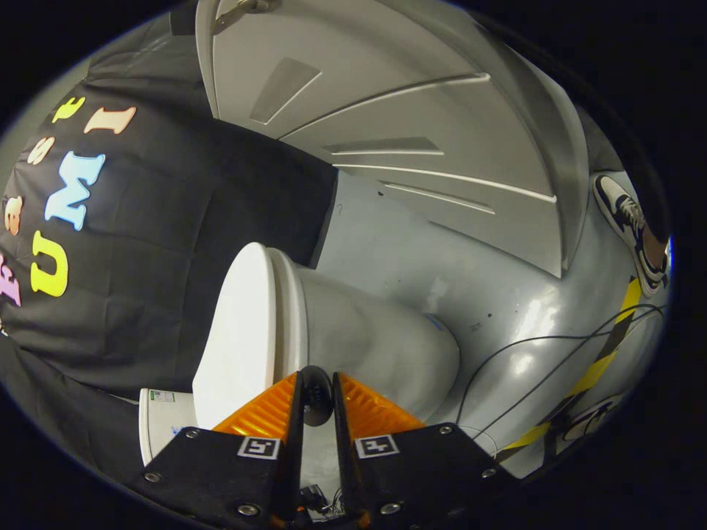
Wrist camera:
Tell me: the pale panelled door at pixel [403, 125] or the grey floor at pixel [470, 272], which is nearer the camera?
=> pale panelled door
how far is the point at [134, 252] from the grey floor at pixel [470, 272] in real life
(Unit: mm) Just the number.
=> 1106
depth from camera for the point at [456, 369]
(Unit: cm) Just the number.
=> 40.4
